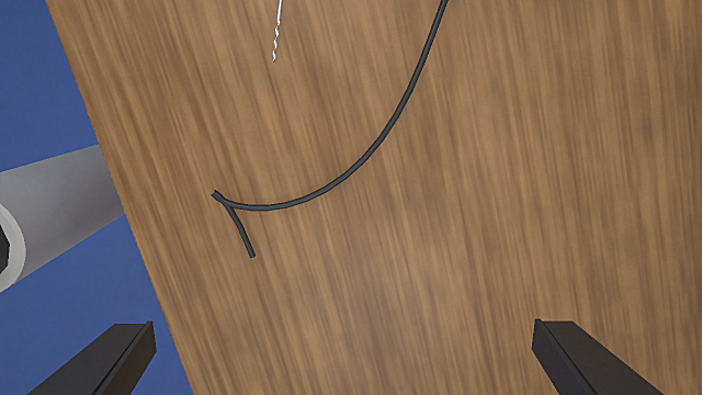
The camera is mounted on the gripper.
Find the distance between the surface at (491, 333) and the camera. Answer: Maybe 427 mm.
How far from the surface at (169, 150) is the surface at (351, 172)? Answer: Best guess: 143 mm.
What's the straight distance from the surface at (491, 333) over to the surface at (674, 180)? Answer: They're about 190 mm apart.
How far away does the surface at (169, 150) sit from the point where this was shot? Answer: Approximately 387 mm.
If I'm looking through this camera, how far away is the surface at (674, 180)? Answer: The depth is 395 mm.
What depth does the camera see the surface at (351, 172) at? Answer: About 388 mm.
